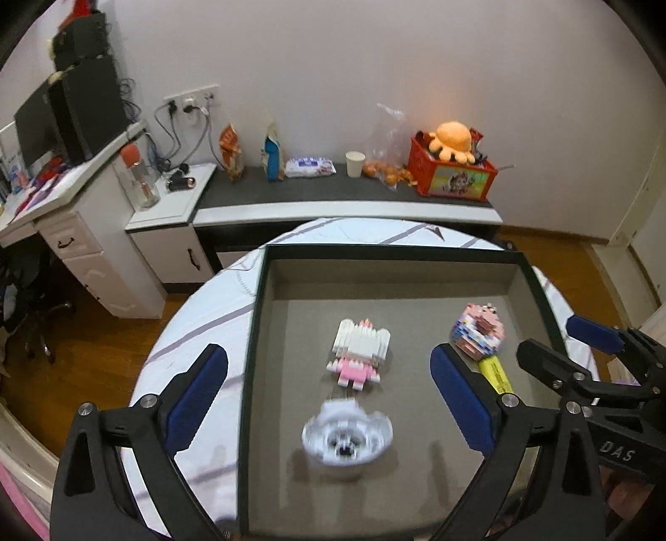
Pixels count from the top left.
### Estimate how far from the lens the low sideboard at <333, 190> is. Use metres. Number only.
0.902

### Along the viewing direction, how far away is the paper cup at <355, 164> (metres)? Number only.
0.931

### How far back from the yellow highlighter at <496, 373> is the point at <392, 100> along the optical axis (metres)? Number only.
0.628

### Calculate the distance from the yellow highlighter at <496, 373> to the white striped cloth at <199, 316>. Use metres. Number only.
0.298

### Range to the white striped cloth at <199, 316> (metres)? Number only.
0.237

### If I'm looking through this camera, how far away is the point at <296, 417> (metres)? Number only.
0.182

